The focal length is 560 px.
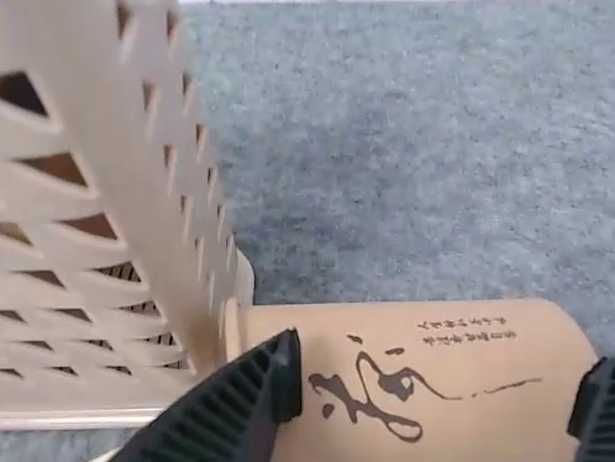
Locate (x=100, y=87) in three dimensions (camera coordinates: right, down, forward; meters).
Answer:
(-0.034, -0.023, 0.094)

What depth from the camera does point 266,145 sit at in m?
0.25

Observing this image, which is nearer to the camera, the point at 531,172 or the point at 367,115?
the point at 531,172

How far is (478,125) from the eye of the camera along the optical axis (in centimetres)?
25.3

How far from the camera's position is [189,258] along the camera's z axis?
0.462ft

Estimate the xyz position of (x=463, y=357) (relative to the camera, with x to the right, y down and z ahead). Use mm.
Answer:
(38, 31, 134)

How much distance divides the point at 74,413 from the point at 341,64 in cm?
20.0

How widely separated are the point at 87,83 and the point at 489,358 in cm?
10.6

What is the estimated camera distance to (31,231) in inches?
4.23

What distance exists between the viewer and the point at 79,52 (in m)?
0.09

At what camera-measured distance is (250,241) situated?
0.725 feet

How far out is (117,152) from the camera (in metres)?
0.10

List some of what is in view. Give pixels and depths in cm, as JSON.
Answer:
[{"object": "basket", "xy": [67, 192], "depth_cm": 9.9}]

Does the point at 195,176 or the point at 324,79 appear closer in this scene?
the point at 195,176

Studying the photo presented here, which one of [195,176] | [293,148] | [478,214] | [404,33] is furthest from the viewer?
[404,33]

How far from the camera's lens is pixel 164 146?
0.12 meters

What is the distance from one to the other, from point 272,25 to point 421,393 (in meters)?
0.24

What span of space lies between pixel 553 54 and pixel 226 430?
26.3cm
